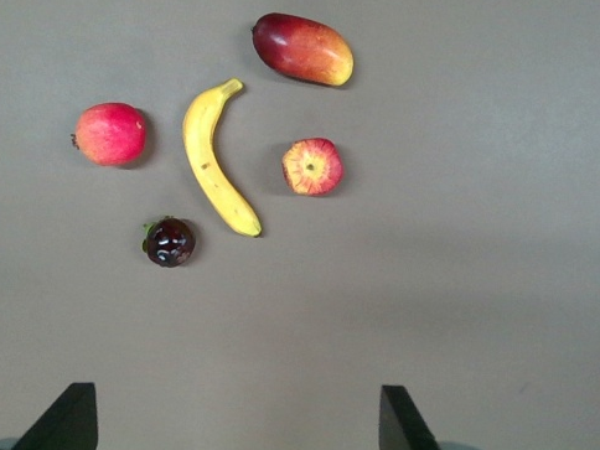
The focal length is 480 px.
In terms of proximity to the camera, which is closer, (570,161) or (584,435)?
(570,161)

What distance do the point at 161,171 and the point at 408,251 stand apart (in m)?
0.33

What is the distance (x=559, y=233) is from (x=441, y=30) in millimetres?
293

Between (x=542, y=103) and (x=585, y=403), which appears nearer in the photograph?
(x=542, y=103)

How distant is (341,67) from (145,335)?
16.58 inches

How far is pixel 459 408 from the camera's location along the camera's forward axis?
2.159 ft

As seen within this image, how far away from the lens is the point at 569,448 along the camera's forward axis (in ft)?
2.20

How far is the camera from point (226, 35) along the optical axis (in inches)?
22.80

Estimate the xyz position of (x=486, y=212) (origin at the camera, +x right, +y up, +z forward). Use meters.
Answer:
(0.234, 0.016, 0.619)

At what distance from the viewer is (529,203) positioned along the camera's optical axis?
0.62 meters

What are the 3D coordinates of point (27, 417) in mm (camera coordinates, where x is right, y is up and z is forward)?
(-381, -269, 642)

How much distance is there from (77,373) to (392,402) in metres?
0.62

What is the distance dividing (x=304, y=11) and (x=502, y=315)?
0.46m

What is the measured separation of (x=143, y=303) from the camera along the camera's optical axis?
2.046 ft

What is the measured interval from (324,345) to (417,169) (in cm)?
25.7

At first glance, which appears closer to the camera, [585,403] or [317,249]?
[317,249]

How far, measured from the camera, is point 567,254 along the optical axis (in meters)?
0.63

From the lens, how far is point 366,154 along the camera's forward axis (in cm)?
60.5

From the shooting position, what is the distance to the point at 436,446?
0.12m

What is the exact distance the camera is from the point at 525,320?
64.2 centimetres

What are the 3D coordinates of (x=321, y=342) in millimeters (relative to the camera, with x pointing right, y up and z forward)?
(28, -156, 639)
